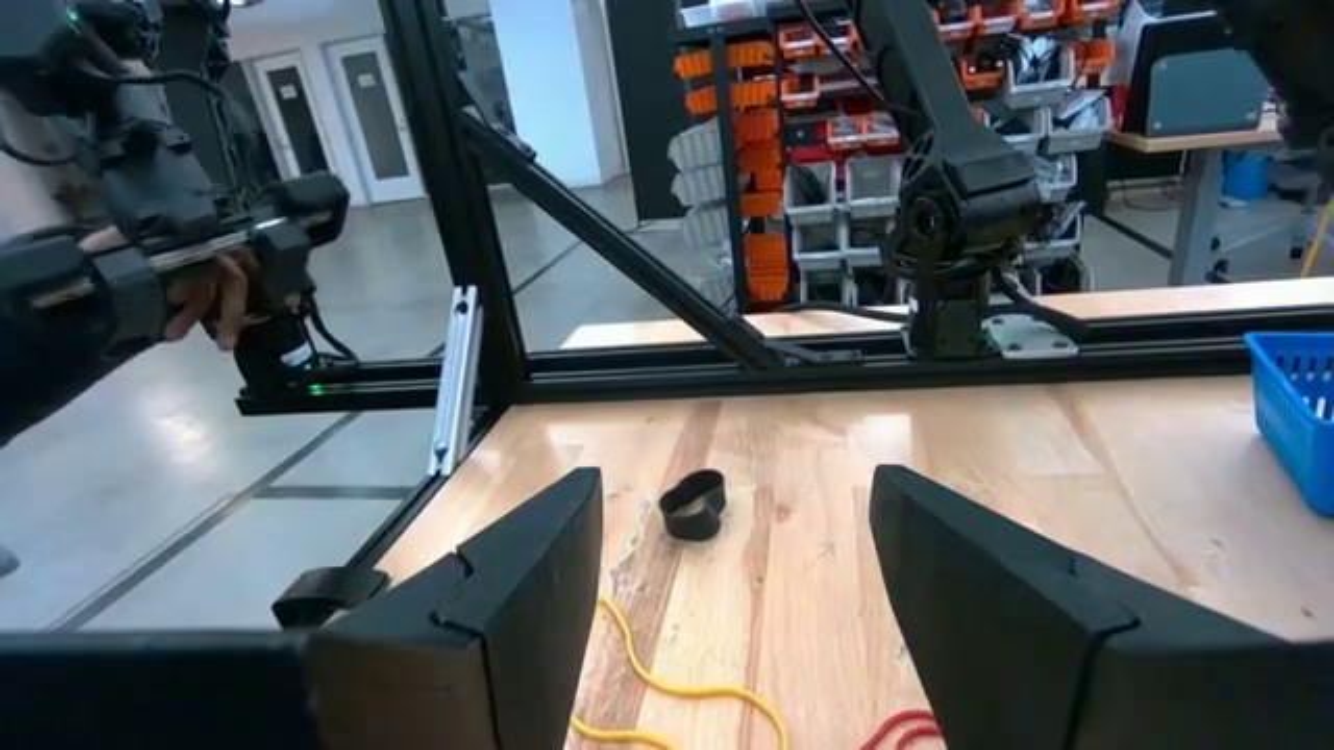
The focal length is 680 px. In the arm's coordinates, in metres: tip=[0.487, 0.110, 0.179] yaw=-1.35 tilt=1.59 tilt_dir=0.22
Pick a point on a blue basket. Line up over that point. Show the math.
Blue basket: pixel (1289, 355)
Spot straight below the gripper: below the picture
Error right in the picture ≈ 0.329 m
Error up in the picture ≈ 0.269 m
Picture right, in the arm's axes = (cos(yaw), sin(yaw)) = (cos(-1.35), sin(-1.35)) = (0.219, -0.976)
Picture up, in the arm's axes = (-sin(yaw), cos(yaw)) = (0.976, 0.219)
Move = error right × picture right + error up × picture up = 0.329 × (0.219, -0.976) + 0.269 × (0.976, 0.219) = (0.335, -0.262) m
New position = tip + move = (0.487, 0.110) + (0.335, -0.262) = (0.822, -0.152) m
Distance to move = √(0.335² + (-0.262)²) = 0.425 m
Lined up before moving (within 0.02 m)? 0.425 ≥ 0.02, so no
